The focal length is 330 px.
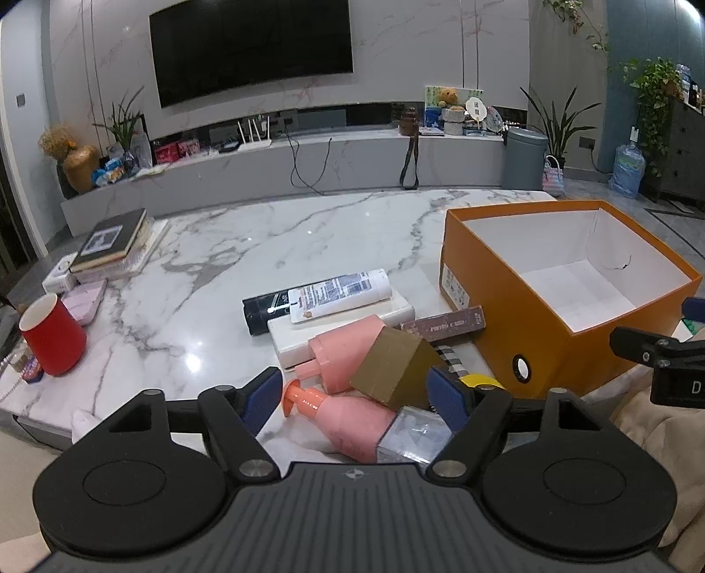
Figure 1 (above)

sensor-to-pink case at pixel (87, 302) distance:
41.8 cm
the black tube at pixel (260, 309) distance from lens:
36.0 cm
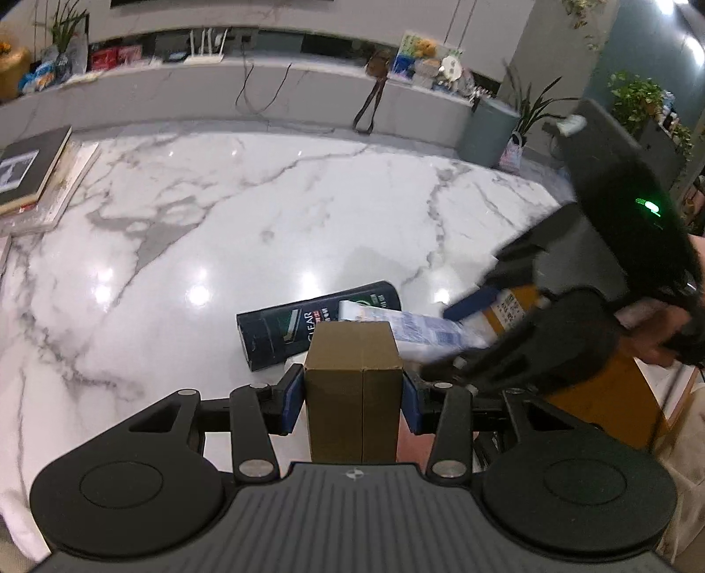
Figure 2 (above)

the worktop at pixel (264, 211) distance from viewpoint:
35.4 cm
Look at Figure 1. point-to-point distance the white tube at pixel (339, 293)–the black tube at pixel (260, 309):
9.3 cm
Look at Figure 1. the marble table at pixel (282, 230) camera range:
58.0 cm
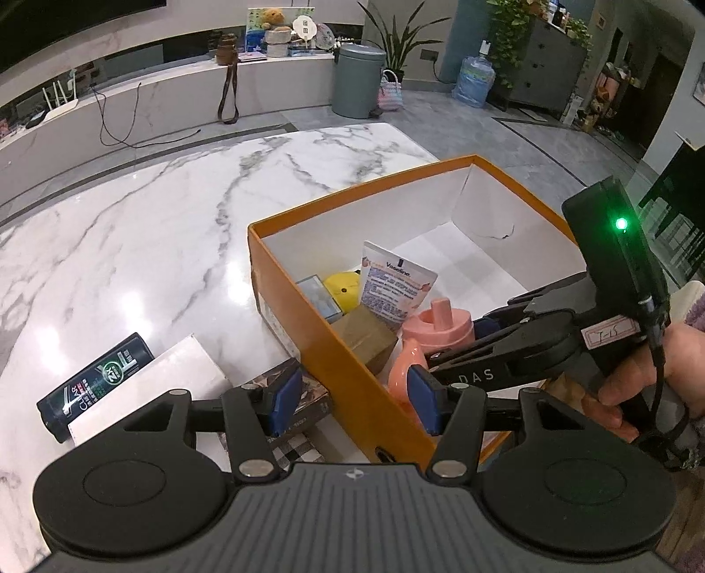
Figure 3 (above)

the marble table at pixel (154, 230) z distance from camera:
35.6 cm
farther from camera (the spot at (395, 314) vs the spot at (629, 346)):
The spot at (395, 314)
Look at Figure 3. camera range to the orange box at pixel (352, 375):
17.8 cm
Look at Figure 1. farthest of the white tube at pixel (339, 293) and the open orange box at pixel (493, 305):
The white tube
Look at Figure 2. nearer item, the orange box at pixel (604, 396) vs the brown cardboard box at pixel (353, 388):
The brown cardboard box
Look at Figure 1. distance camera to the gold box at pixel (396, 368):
24.8 cm
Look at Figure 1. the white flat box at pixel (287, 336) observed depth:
32.6 cm
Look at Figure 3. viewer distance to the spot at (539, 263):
34.4 cm
